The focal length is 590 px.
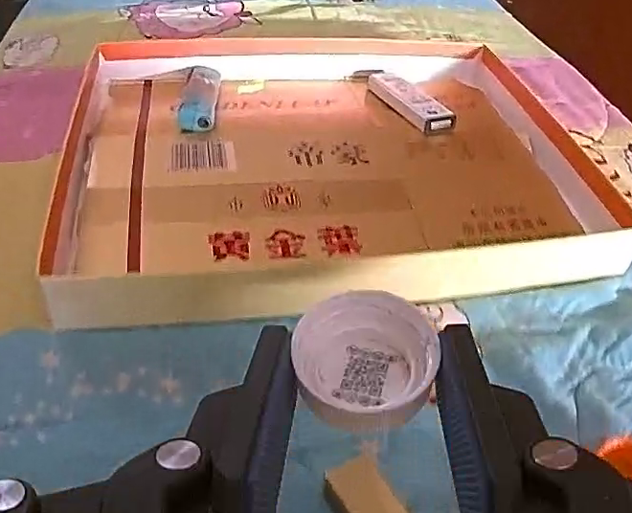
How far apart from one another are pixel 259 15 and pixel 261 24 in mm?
22

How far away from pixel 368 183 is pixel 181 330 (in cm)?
14.0

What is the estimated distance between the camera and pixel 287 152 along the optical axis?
34.1 centimetres

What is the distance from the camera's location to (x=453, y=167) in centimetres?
35.2

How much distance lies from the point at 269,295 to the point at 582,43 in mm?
798

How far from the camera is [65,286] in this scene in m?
0.224

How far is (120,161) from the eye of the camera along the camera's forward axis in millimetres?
320

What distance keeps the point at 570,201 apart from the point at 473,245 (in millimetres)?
85

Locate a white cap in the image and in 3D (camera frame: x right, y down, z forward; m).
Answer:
[366, 371], at (0.010, 0.024, 0.119)

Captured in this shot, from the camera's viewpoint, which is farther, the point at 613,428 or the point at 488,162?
the point at 488,162

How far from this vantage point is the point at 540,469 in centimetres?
7.6

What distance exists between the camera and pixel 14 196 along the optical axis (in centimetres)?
29.9

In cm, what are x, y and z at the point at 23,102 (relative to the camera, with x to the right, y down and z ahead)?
(-20.9, -10.2, 37.0)

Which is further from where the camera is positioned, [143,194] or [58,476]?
[143,194]

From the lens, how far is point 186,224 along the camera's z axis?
0.967ft

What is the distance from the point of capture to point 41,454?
199mm

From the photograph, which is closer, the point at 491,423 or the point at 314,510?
the point at 491,423

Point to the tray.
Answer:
(337, 283)

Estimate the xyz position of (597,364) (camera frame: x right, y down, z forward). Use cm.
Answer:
(13.1, 5.4, 25.3)
